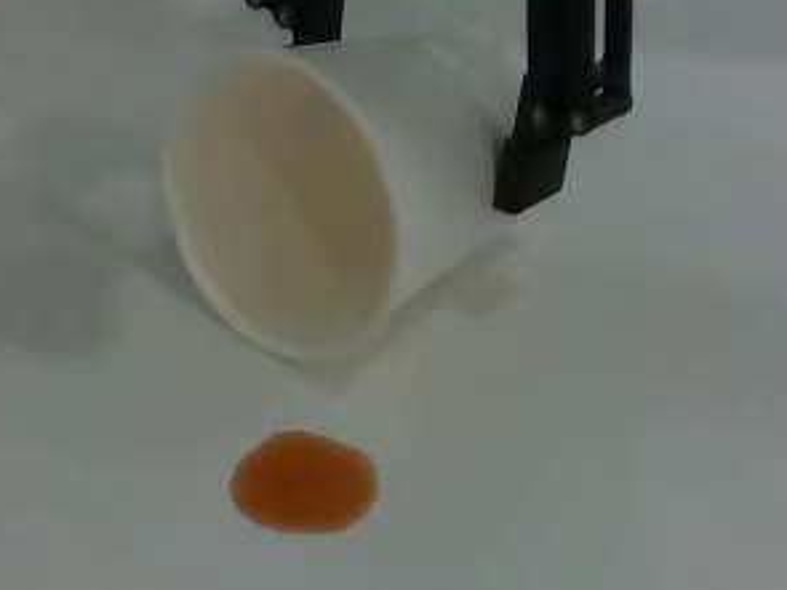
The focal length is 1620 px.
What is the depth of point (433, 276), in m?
0.375
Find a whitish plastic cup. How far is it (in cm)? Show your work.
Pixel: (318, 204)
Edge pixels: (166, 201), (492, 201)
Size in pixels = 492 - 166 = 326 px
True size ≈ 7.8 cm
Depth = focal length · true size / size in pixels = 1620 · 7.8 / 326 = 38.8 cm
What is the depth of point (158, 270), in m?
0.404
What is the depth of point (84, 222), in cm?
41.7
